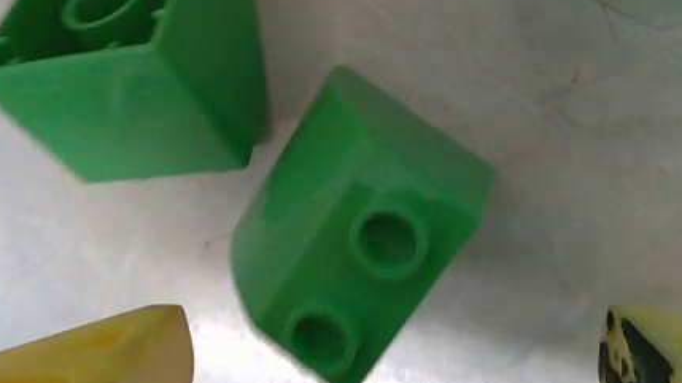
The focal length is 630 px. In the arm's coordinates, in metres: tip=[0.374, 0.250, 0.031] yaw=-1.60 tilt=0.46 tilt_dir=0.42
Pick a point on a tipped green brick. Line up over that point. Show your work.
Tipped green brick: pixel (361, 229)
Where the gripper would land: (395, 339)
Error right in the image ≈ 0.000 m
Error up in the image ≈ 0.020 m
Image right, in the arm's axes = (cos(yaw), sin(yaw)) = (cos(-1.60), sin(-1.60)) = (-0.029, -1.000)
Image up, in the arm's axes = (-sin(yaw), cos(yaw)) = (1.000, -0.029)
Move = error right * image right + error up * image up = 0.000 * (-0.029, -1.000) + 0.020 * (1.000, -0.029) = (0.020, -0.001) m
New position = tip + move = (0.374, 0.250) + (0.020, -0.001) = (0.394, 0.249) m
Distance to move = sqrt(0.020^2 + (-0.001)^2) = 0.02002 m
Lined up to begin with (within 0.02 m)? 0.02002 >= 0.02, so no
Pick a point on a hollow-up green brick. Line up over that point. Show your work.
Hollow-up green brick: pixel (123, 62)
Where the gripper would land: (395, 339)
Error right in the image ≈ -0.034 m
Error up in the image ≈ 0.041 m
Image right, in the arm's axes = (cos(yaw), sin(yaw)) = (cos(-1.60), sin(-1.60)) = (-0.029, -1.000)
Image up, in the arm's axes = (-sin(yaw), cos(yaw)) = (1.000, -0.029)
Move = error right * image right + error up * image up = -0.034 * (-0.029, -1.000) + 0.041 * (1.000, -0.029) = (0.042, 0.033) m
New position = tip + move = (0.374, 0.250) + (0.042, 0.033) = (0.416, 0.283) m
Distance to move = sqrt(0.042^2 + 0.033^2) = 0.053 m
Lined up to begin with (within 0.02 m)? 0.053 >= 0.02, so no
